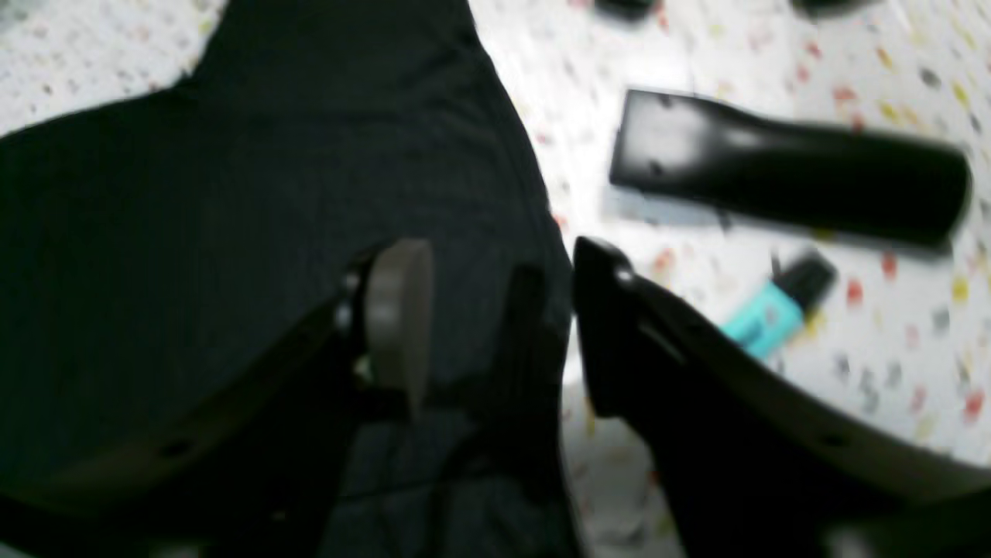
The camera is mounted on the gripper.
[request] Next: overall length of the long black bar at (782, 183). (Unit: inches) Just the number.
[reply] 6.9
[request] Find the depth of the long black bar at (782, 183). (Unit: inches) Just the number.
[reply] 8.8
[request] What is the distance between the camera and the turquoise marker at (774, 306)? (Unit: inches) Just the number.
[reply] 8.6
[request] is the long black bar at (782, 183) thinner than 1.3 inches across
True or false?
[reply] False
